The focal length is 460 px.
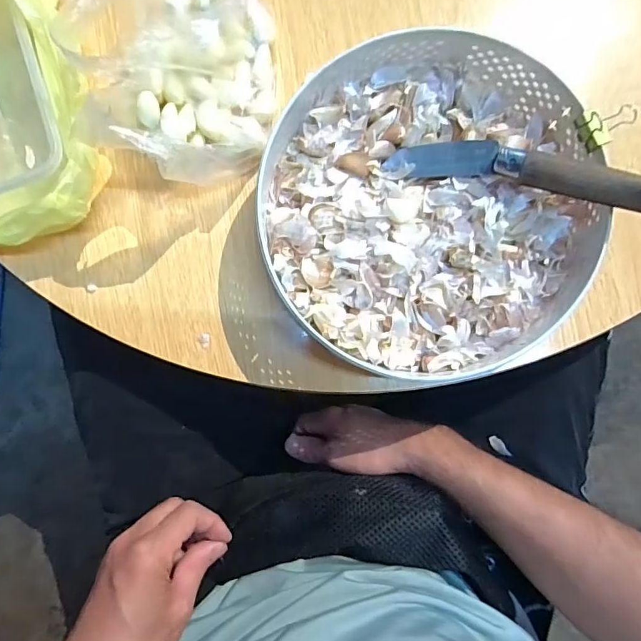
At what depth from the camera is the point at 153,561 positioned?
302 millimetres

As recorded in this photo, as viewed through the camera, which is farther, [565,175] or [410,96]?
[410,96]

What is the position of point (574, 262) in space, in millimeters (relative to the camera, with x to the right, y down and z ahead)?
(179, -40, 336)

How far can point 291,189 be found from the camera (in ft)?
1.15

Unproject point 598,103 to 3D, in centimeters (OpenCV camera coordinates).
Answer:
(21.5, -16.8, 37.5)

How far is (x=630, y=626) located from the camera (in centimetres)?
29.5

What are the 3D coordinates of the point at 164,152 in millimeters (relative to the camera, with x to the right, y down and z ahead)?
(-101, -107, 293)

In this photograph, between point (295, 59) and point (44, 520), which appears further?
point (44, 520)

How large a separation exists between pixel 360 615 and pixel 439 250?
0.812 ft

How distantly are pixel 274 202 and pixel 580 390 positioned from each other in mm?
328

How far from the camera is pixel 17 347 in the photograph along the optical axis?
0.86m

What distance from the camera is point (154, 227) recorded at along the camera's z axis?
37.8 centimetres

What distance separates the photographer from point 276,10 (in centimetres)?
38.9

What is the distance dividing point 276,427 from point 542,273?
29.1cm

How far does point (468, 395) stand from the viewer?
1.427 ft

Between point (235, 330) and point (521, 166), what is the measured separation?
0.24 metres

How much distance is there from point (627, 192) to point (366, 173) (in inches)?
6.50

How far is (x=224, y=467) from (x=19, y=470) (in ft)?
2.13

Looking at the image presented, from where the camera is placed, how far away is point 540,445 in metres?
0.42

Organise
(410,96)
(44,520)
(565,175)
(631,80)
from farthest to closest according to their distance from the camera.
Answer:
(44,520)
(631,80)
(410,96)
(565,175)

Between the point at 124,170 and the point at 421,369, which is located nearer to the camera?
the point at 421,369

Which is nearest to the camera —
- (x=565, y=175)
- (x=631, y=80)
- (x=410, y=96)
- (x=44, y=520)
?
(x=565, y=175)

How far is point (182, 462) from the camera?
16.78 inches
